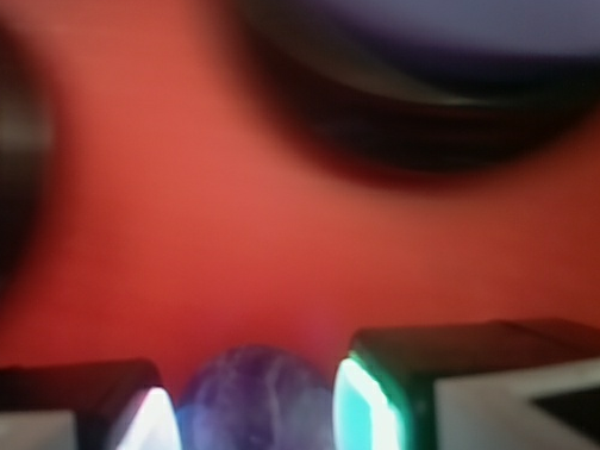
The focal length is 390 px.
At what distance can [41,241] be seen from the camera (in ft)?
0.250

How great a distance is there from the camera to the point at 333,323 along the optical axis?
0.075m

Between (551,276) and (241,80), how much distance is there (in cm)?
7.0

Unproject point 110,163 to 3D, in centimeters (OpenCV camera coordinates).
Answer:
(-3.9, -1.3, 7.7)

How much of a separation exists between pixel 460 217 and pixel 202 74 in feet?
0.185

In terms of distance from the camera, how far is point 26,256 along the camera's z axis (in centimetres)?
7.6

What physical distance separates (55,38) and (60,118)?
0.058 feet

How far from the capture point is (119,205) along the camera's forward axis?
77 millimetres

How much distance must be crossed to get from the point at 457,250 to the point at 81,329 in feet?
0.251

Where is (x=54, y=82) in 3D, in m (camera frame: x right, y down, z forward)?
(-0.052, -0.030, 0.078)

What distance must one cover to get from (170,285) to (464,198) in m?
0.059

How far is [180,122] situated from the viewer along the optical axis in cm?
7.7

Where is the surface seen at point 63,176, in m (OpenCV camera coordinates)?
(-0.049, -0.010, 0.077)

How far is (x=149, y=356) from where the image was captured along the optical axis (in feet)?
0.248

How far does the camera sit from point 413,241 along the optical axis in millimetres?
75

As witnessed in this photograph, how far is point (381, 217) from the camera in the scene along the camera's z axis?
2.98 inches

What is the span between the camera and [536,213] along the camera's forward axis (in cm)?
7.6
